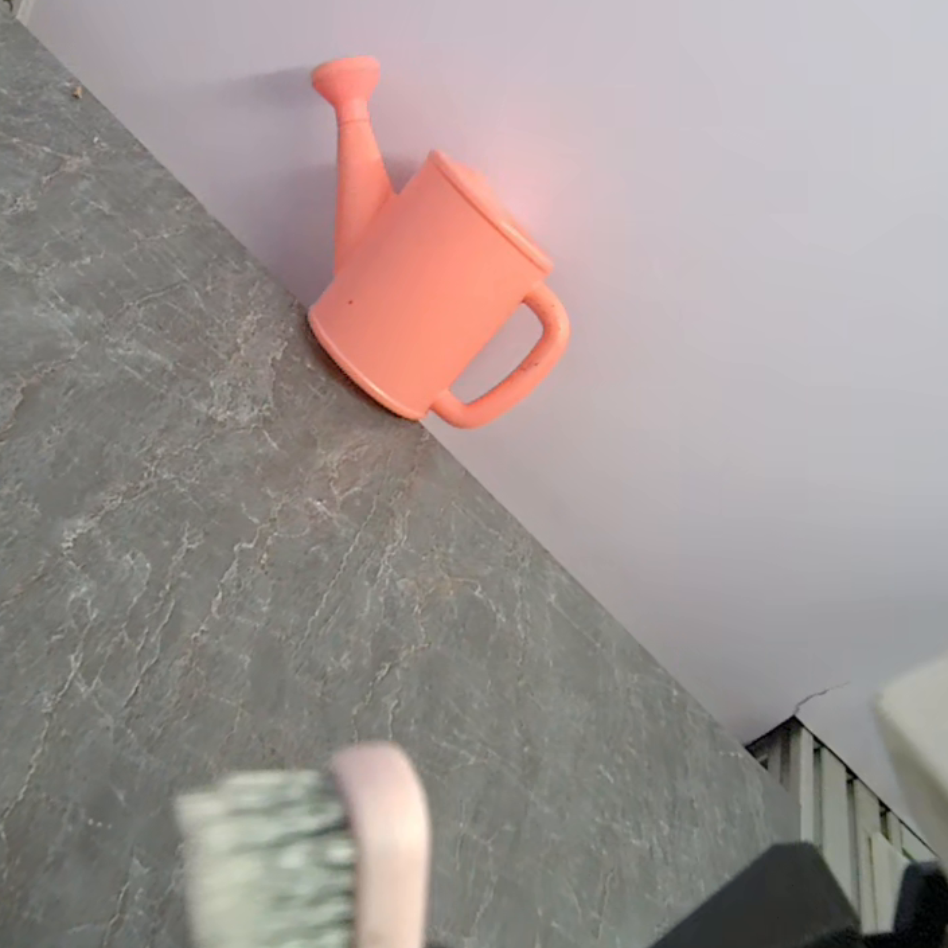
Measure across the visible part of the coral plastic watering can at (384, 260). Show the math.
Physical size: about 12.3 cm
Endpoints: (310, 319), (485, 182)
Size in pixels = sqrt((485 - 310)^2 + (319 - 182)^2) = 222 px
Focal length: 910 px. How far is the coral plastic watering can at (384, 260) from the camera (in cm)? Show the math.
Distance from the camera = focal length * physical size / size in pixels = 910 * 12.3 / 222 = 50.4 cm
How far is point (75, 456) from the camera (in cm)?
38.1
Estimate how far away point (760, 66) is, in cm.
48.1
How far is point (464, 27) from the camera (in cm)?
52.8
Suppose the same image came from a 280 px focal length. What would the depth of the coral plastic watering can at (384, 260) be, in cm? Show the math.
Distance from the camera = focal length * physical size / size in pixels = 280 * 12.3 / 222 = 15.5 cm
